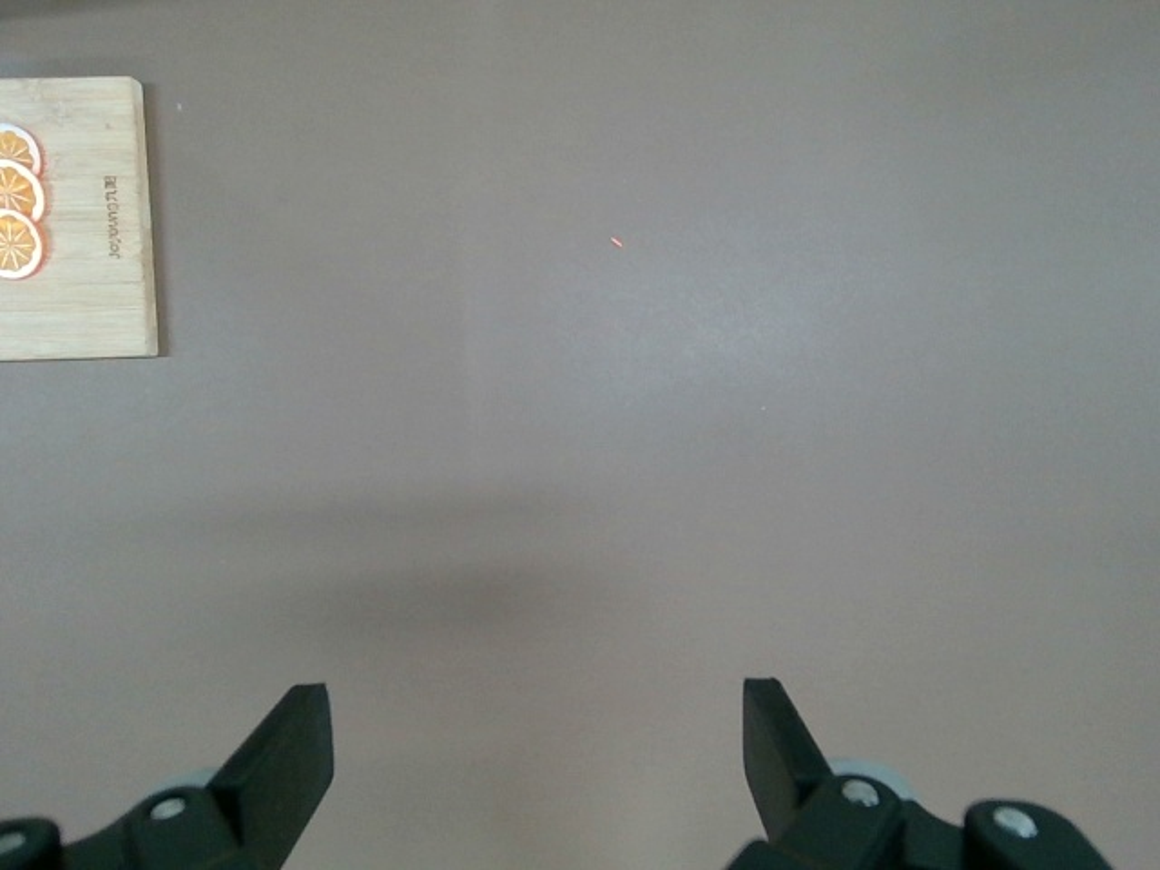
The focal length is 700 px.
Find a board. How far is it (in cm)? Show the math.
Position in the image: (78, 298)
Endpoints: (78, 78), (78, 357)
Span in pixels = 357 - 78 = 279 px
True span ≈ 23.7 cm
Depth = focal length × true span / span in pixels = 700 × 23.7 / 279 = 59.5 cm
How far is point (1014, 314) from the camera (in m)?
0.616
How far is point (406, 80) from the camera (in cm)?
60.7
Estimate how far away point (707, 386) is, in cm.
62.3
